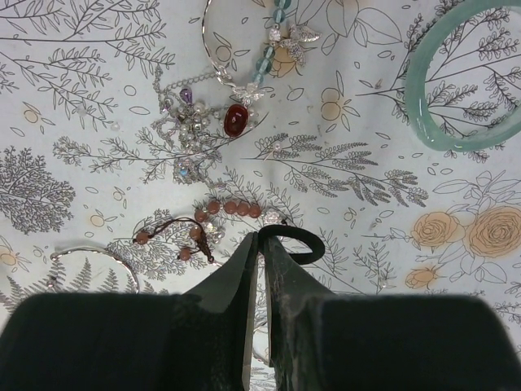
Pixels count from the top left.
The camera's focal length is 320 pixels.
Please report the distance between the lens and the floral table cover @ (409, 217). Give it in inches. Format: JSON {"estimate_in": 7.9}
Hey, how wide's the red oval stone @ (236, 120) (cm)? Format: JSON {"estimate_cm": 1.2}
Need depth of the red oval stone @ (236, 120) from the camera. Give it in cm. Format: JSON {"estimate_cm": 17.2}
